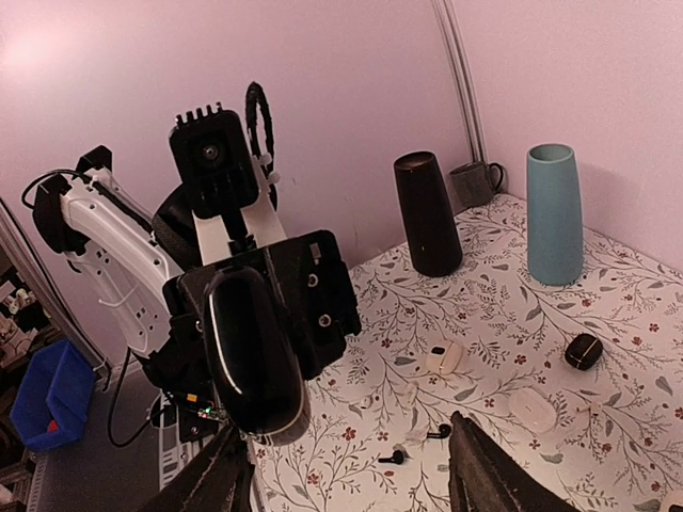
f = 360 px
hand lateral shift for the small black case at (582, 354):
Right by 30 cm.
remaining stroke from the fingertips to the small black case:
23 cm.
